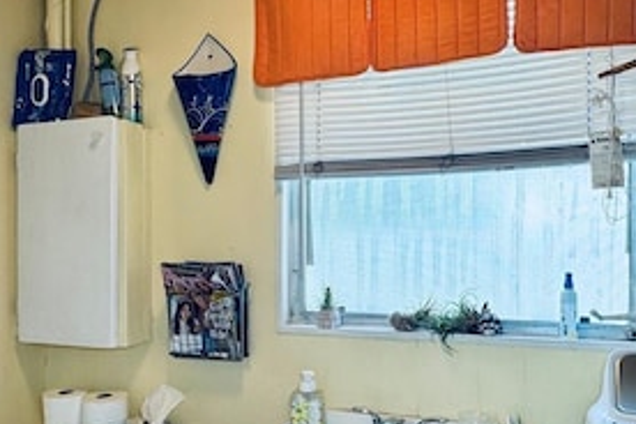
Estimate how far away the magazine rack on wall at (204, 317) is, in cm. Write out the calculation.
Endpoints: (204, 261), (204, 359)
Real size ≈ 29.9 cm
Apparent size = 359 - 261 = 98 px
Focal length ≈ 610 px
Distance from the camera = focal length * real size / apparent size = 610 * 29.9 / 98 = 186.1 cm
